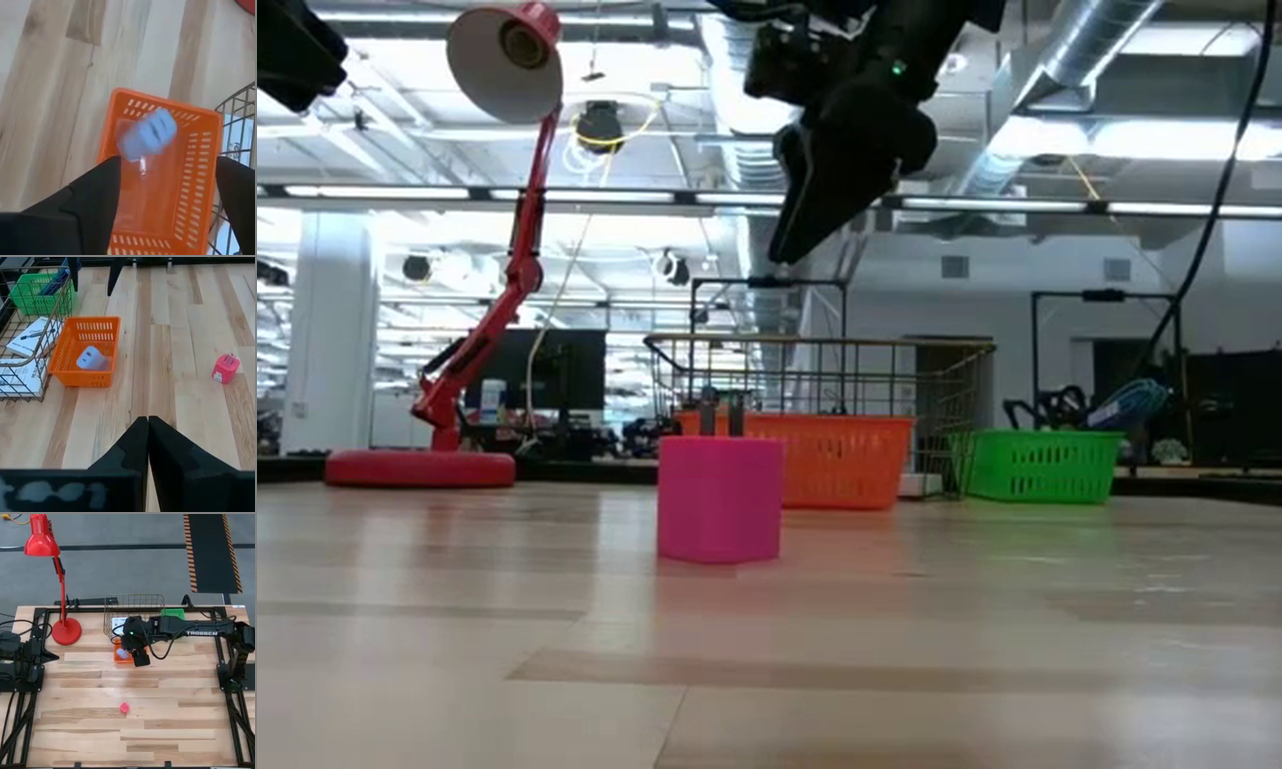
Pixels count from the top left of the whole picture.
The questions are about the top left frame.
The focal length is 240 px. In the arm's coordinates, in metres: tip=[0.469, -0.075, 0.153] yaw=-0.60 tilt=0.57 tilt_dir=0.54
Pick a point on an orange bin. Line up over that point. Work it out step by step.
Orange bin: at (163, 182)
Spot straight below the gripper: (117, 162)
Gap right in the image ≈ 0.053 m
Gap up in the image ≈ -0.022 m
Image right, in the arm's axes = (cos(yaw), sin(yaw)) = (cos(-0.60), sin(-0.60)) = (0.825, -0.565)
Image up, in the arm's axes = (-sin(yaw), cos(yaw)) = (0.565, 0.825)
Move = gap right × image right + gap up × image up = 0.053 × (0.825, -0.565) + (-0.022) × (0.565, 0.825) = (0.031, -0.048) m
Target = tip + move = (0.469, -0.075) + (0.031, -0.048) = (0.500, -0.123) m
Distance to move = √(0.031² + (-0.048)²) = 0.057 m
Lined up before the move (within 0.02 m)? 0.057 ≥ 0.02, so no
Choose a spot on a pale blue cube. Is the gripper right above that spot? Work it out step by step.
Pale blue cube: at (146, 133)
Spot straight below the gripper: (117, 162)
Gap right in the image ≈ 0.019 m
Gap up in the image ≈ 0.027 m
Image right, in the arm's axes = (cos(yaw), sin(yaw)) = (cos(-0.60), sin(-0.60)) = (0.825, -0.565)
Image up, in the arm's axes = (-sin(yaw), cos(yaw)) = (0.565, 0.825)
Move = gap right × image right + gap up × image up = 0.019 × (0.825, -0.565) + 0.027 × (0.565, 0.825) = (0.031, 0.012) m
Target = tip + move = (0.469, -0.075) + (0.031, 0.012) = (0.500, -0.063) m
Distance to move = √(0.031² + 0.012²) = 0.033 m
Lined up (within 0.02 m)? 0.033 ≥ 0.02, so no
